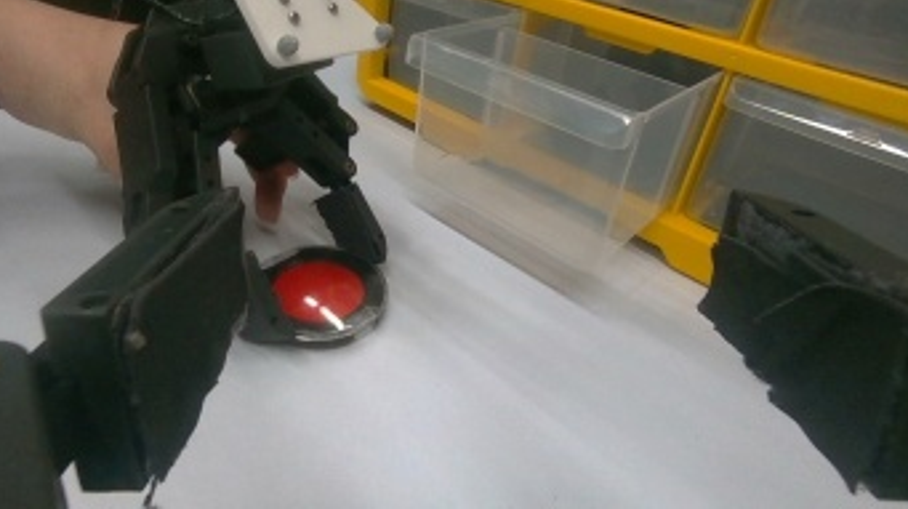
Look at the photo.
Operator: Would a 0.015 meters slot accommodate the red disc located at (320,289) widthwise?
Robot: No.
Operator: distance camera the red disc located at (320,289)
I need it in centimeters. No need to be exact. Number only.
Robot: 26
